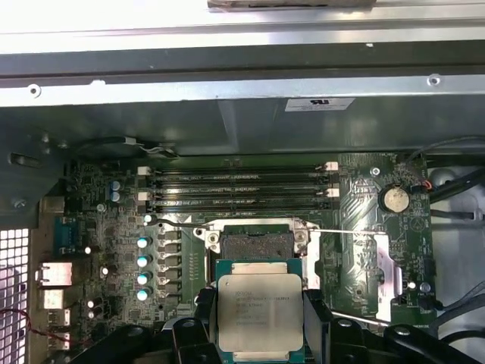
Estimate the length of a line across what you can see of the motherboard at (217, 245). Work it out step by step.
True size ~ 30.4 cm
Endpoints: (54, 252), (431, 236)
Apparent size = sqrt((431 - 54)**2 + (252 - 236)**2) = 377 px
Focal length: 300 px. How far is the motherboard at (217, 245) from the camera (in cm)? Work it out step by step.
Distance = focal length * true size / apparent size = 300 * 30.4 / 377 = 24.2 cm
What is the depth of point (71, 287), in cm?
22.8
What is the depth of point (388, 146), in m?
0.24
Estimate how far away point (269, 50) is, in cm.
10.2
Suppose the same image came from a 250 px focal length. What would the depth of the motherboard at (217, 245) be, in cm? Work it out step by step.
Distance = focal length * true size / apparent size = 250 * 30.4 / 377 = 20.2 cm
